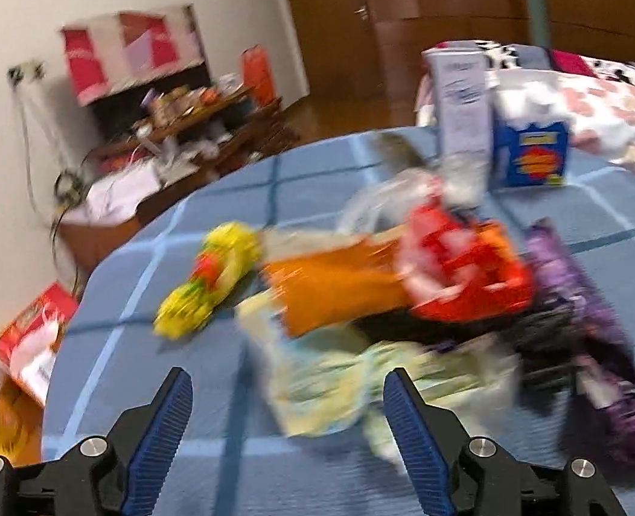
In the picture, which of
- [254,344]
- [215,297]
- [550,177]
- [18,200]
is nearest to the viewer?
[254,344]

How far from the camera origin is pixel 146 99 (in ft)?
4.718

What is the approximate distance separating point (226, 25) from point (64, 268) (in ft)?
7.091

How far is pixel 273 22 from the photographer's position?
10.470 ft

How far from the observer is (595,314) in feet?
0.489

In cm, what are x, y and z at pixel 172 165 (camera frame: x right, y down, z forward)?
(-52.5, -34.5, 126.5)

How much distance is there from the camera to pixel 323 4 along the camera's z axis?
3.214 meters

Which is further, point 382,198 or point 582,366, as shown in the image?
point 382,198

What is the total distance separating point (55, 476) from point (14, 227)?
1441 millimetres

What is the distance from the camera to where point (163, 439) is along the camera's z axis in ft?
0.268

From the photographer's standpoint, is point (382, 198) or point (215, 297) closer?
point (215, 297)

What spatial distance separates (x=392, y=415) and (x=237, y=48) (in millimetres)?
3061

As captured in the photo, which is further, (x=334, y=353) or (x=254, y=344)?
(x=254, y=344)

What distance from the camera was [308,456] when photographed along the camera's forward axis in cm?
15.4

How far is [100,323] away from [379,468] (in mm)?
232

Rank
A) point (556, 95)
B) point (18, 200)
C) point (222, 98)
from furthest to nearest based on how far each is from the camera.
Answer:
point (222, 98) > point (18, 200) > point (556, 95)

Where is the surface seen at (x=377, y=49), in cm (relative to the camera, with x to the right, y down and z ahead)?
(58.6, -193.1, 304.6)

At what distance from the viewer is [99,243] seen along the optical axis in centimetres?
118.0

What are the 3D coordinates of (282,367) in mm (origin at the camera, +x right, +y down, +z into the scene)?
(-17, 53, 175)

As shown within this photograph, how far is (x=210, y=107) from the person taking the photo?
1485 millimetres

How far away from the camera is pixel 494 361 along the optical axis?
0.148 meters

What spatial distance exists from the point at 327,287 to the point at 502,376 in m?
0.086

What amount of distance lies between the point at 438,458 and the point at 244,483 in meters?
0.110
